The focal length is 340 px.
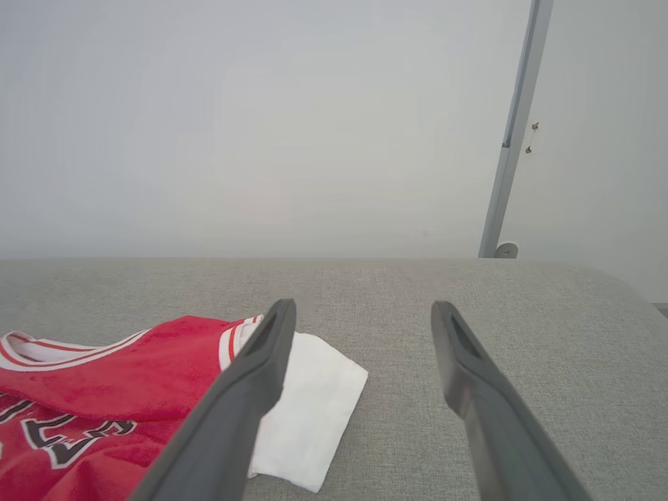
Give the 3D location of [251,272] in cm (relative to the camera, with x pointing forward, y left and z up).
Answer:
(41.9, 9.7, -2.6)

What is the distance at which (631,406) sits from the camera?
0.791ft

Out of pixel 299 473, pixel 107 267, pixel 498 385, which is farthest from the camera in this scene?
pixel 107 267

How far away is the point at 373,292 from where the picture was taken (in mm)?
373

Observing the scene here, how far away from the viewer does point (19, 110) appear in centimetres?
50.4

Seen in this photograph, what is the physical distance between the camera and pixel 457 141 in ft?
1.641

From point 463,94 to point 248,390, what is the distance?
501mm

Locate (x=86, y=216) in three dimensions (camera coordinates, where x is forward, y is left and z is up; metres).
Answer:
(0.594, 0.408, 0.056)

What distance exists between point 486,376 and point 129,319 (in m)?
0.370

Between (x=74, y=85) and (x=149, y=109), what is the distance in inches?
3.88

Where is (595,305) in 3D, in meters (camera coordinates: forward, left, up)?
(0.341, -0.274, -0.057)

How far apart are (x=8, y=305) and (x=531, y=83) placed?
2.333ft

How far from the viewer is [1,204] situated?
23.18 inches

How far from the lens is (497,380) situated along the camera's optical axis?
0.074 meters

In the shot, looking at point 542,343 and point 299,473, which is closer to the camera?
point 299,473

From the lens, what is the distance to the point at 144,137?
1.706 ft

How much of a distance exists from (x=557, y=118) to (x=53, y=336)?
2.330 feet

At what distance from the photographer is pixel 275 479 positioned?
222 millimetres

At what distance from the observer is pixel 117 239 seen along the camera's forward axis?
616 millimetres

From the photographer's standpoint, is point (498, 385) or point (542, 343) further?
point (542, 343)

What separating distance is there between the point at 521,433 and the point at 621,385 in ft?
0.933

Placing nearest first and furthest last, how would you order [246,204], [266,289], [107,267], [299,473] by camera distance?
1. [299,473]
2. [266,289]
3. [107,267]
4. [246,204]

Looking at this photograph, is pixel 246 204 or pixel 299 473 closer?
pixel 299 473
